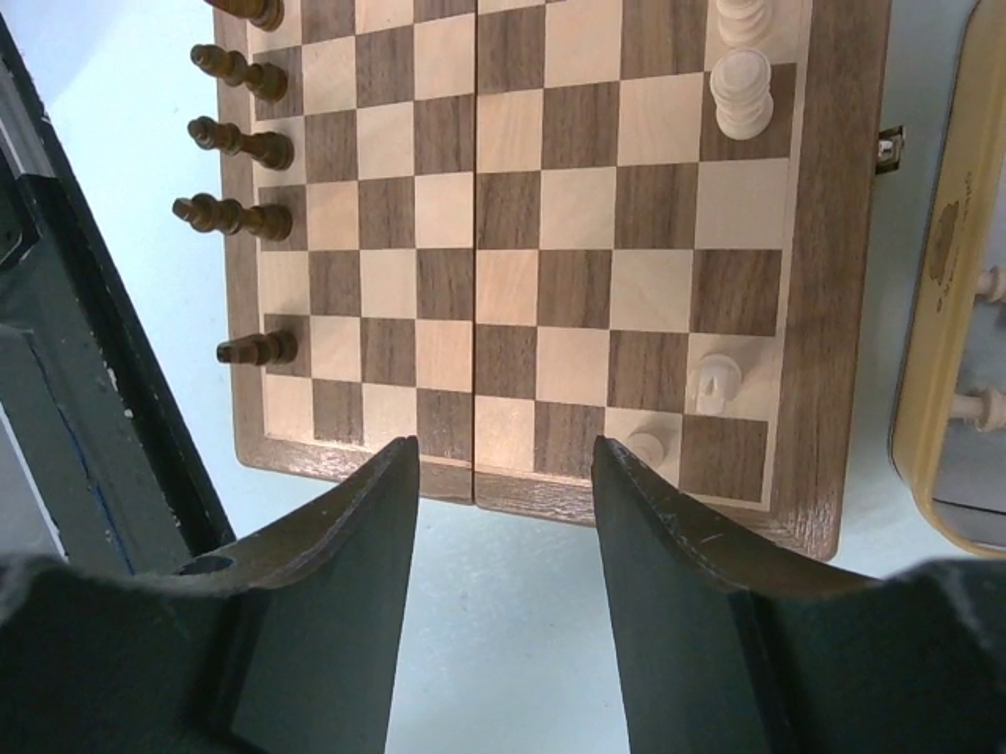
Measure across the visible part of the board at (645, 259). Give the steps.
Actual size ≈ 23.7 cm
Endpoints: (297, 227), (862, 280)
Apparent size = √((862 − 297)² + (280 − 227)²) = 567 px
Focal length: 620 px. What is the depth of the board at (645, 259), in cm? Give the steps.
Depth = focal length × actual size / apparent size = 620 × 23.7 / 567 = 25.9 cm
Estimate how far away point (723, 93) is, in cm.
17.1
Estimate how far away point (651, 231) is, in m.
0.23
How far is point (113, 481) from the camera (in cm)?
40.4
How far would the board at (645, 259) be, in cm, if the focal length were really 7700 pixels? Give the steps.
Depth = focal length × actual size / apparent size = 7700 × 23.7 / 567 = 321.9 cm
